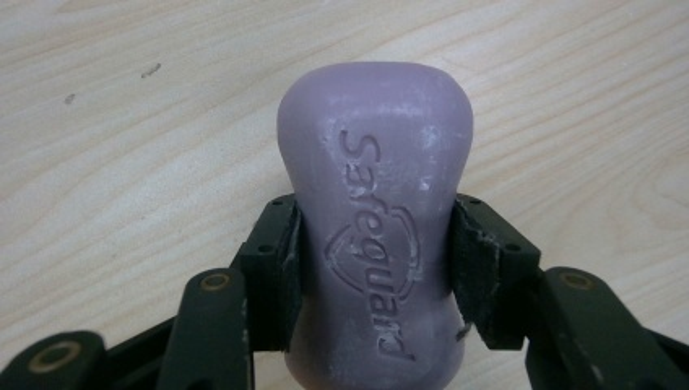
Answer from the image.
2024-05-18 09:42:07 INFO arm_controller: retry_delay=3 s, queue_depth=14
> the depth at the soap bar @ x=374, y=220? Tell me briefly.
It's 7.6 cm away.
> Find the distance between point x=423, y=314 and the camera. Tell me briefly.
It's about 7.7 cm away.
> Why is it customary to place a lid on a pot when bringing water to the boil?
A lid retains heat and steam, which allows the water to boil more quickly.
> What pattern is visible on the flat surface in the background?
The surface displays a pale wood-grain pattern.
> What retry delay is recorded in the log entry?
3 s
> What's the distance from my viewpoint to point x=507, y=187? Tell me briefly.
15.8 cm, roughly.
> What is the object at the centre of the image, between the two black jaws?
A bar of soap.
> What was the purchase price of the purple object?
The price of the purple object cannot be determined from the photograph.
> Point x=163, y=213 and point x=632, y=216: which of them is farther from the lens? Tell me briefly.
Point x=632, y=216, by depth.
